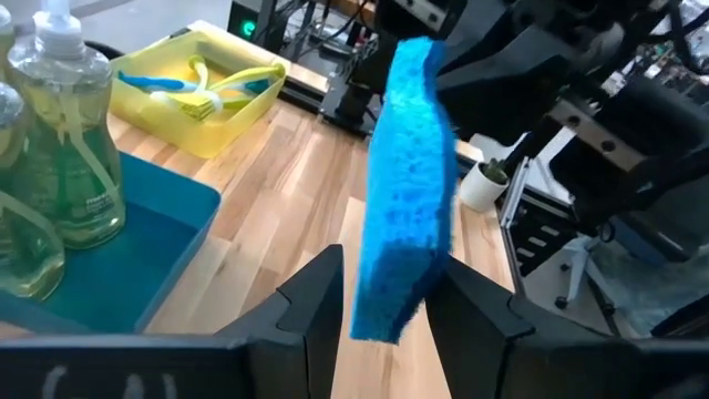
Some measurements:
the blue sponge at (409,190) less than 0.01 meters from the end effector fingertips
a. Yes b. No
b

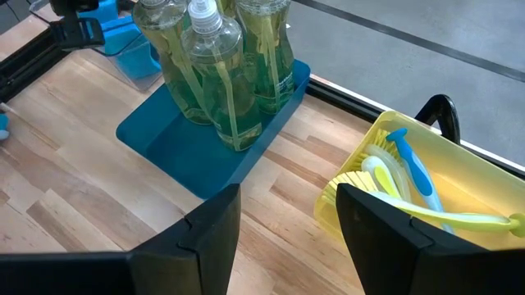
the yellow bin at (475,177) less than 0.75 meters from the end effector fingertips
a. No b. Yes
b

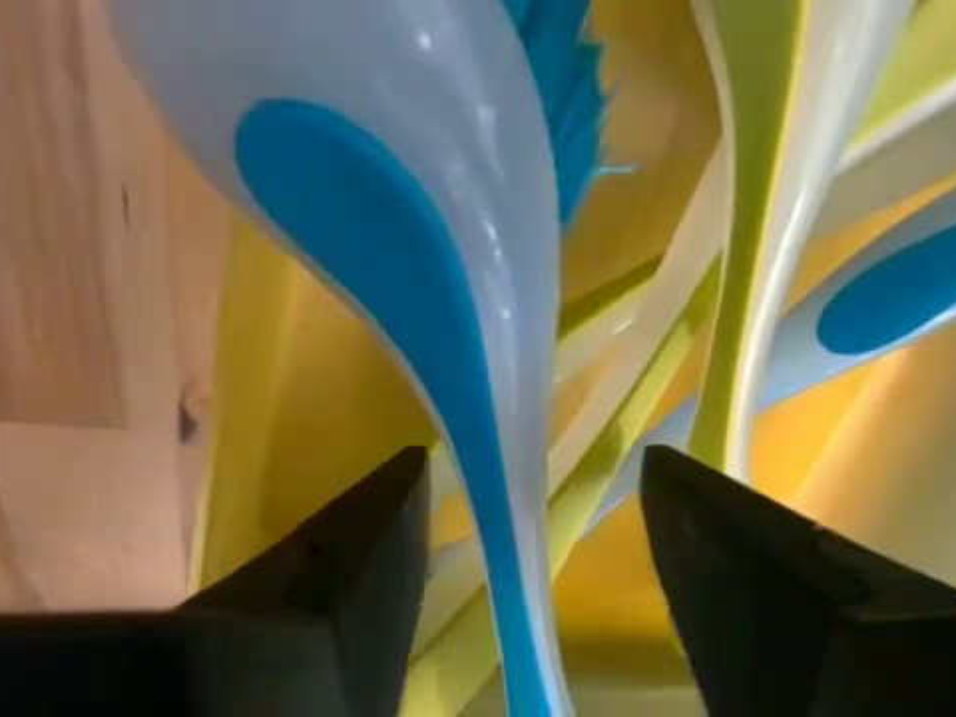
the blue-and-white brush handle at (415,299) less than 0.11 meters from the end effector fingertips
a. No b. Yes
b

